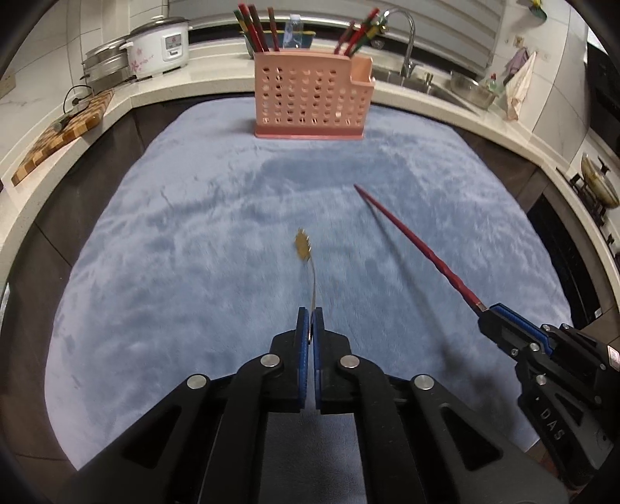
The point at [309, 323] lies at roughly 4.7 in from the camera.
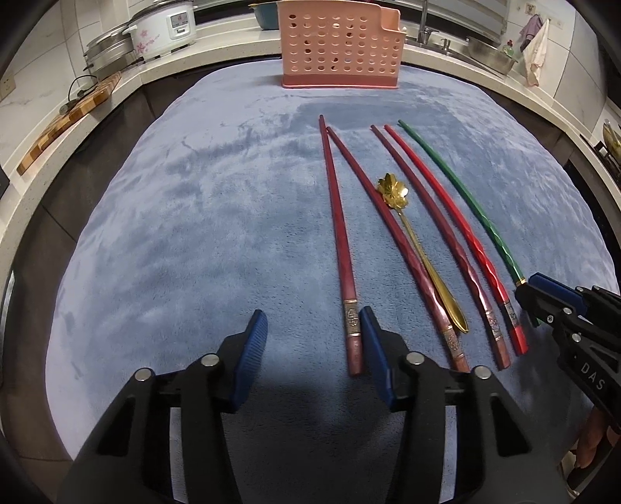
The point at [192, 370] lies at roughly 2.7 in from the camera.
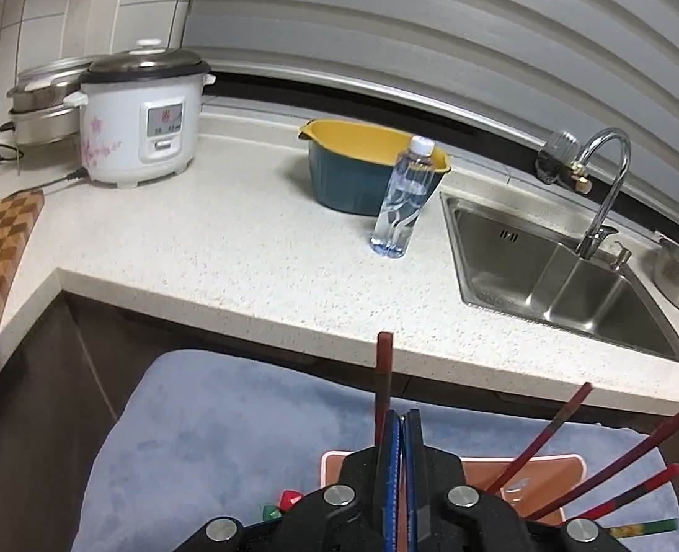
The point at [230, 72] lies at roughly 34.5 in from the camera.
